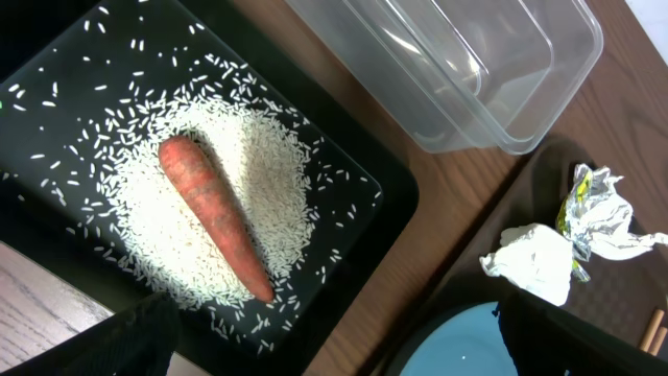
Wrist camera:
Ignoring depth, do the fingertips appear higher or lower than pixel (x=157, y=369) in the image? The fingertips are higher in the image.
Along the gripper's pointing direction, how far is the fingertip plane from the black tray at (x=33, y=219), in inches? Close to 4.2 inches.
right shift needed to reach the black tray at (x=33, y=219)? No
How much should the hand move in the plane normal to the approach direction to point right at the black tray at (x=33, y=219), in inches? It's 7.4 inches left and 1.4 inches down in the gripper's frame.
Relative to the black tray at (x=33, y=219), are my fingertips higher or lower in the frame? In the frame, the fingertips appear lower than the black tray at (x=33, y=219).
